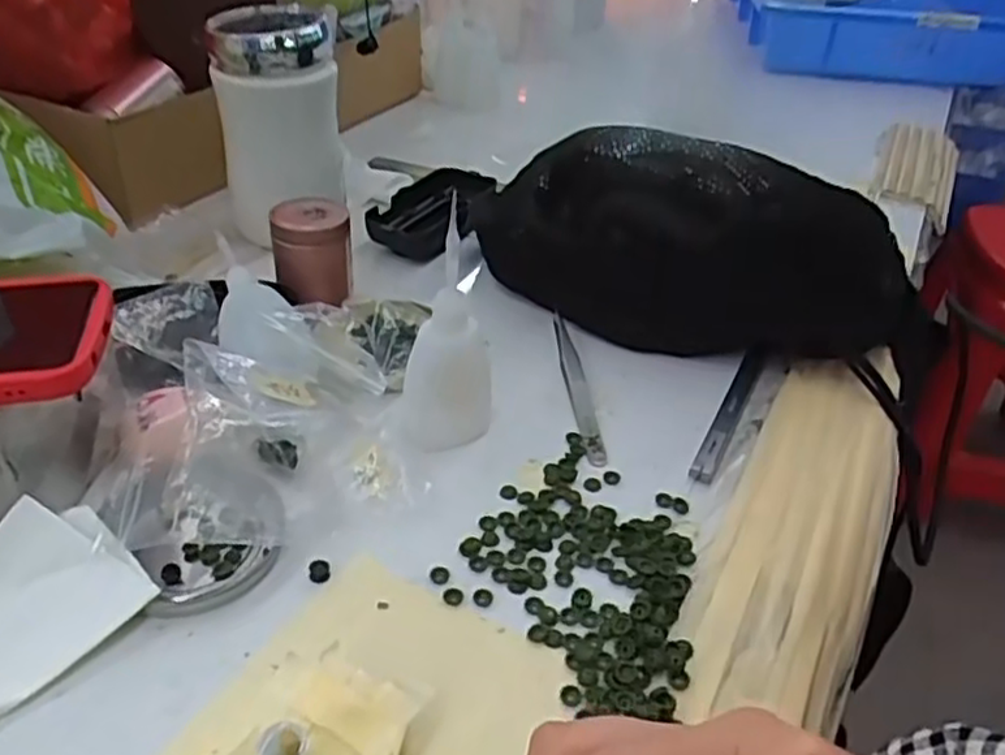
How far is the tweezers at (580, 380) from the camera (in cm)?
46.7
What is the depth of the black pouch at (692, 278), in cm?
50.2
